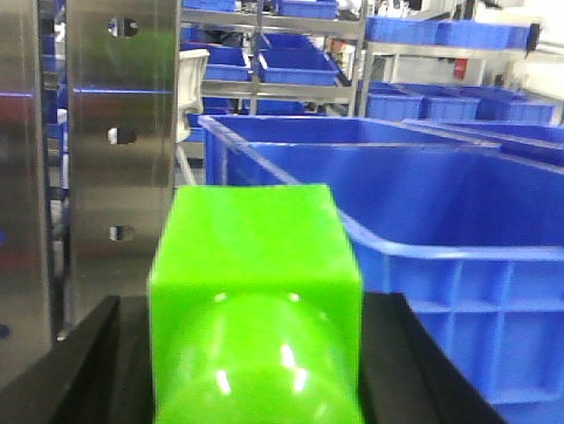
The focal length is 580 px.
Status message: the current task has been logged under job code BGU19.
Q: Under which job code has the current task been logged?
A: The current task has been logged under job code BGU19.
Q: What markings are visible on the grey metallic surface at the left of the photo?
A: The surface bears a vertical row of rounded, hole-like marks.
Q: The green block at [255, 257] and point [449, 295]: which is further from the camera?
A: Point [449, 295].
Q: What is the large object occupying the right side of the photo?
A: It is a large, open-topped blue bin.
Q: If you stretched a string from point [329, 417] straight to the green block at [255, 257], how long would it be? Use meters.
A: Roughly 0.027 m.
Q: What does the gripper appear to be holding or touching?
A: A shiny green block-like object
